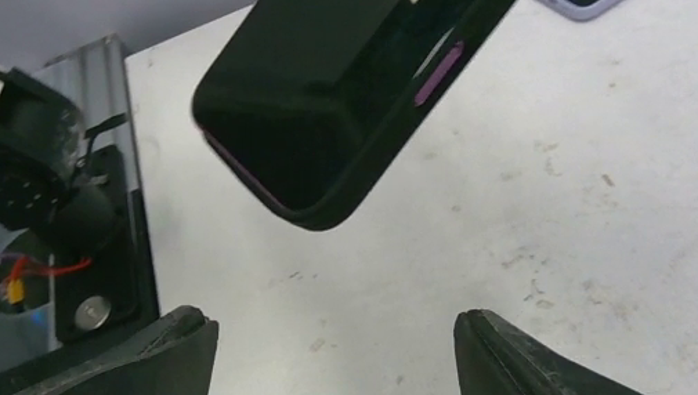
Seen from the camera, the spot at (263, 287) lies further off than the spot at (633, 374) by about 10 centimeters.
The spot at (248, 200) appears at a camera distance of 51 centimeters.
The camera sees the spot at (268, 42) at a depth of 18 centimeters.
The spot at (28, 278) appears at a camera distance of 49 centimeters.
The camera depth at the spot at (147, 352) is 11 centimeters.
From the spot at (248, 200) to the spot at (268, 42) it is 33 centimeters.
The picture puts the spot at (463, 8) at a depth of 15 centimeters.
